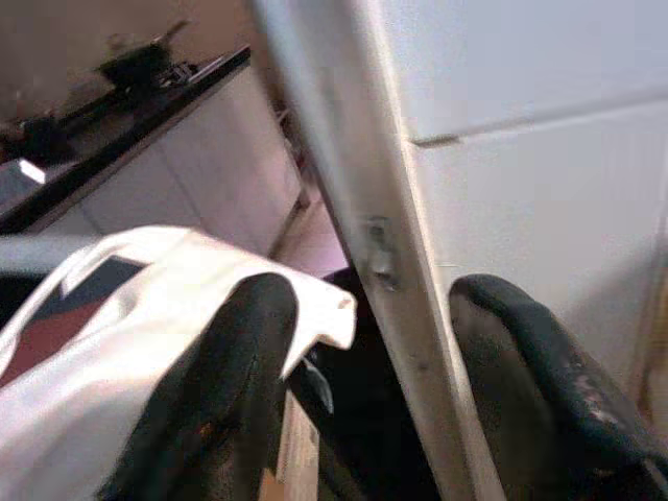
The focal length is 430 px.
How far apart are the point at (636, 137) and the point at (422, 152) in real space, point to point? -> 9.1 cm.
What's the range from the camera to the point at (299, 62)? -> 20.0 cm.
Let me know the depth of the point at (630, 39). -> 16.0 cm.
is the point at (647, 16) nearer to camera compared to the point at (422, 152)
Write 1 for yes and 0 for no. -> 1
